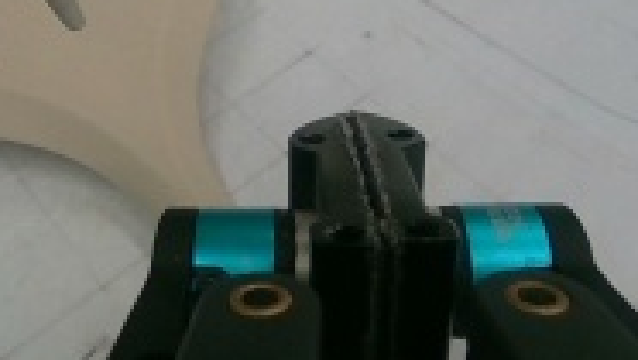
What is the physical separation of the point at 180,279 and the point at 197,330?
13 mm

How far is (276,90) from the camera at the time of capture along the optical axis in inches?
6.75

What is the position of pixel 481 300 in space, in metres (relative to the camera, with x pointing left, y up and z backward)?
(-0.014, -0.011, -0.067)

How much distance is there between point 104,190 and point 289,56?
0.05 m

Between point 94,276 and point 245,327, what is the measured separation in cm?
9.1

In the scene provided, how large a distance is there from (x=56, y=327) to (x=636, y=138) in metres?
0.12

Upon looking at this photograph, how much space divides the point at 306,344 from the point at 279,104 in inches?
4.41

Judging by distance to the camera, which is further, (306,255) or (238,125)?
(238,125)

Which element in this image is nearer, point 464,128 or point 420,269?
point 420,269

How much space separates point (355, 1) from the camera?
18.8 centimetres

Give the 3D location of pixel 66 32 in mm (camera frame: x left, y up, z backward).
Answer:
(54, 32, -157)

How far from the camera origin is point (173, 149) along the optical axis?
0.512 ft

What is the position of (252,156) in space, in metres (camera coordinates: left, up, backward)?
(0.015, 0.005, -0.161)

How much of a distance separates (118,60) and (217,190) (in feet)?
0.12

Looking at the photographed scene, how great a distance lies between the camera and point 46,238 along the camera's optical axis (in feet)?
0.50

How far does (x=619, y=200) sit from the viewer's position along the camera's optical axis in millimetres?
150

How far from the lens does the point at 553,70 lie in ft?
0.56

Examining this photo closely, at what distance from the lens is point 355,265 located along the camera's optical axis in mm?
74

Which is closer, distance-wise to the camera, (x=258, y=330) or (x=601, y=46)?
(x=258, y=330)

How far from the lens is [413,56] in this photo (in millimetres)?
176

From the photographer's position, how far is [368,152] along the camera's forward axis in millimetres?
87
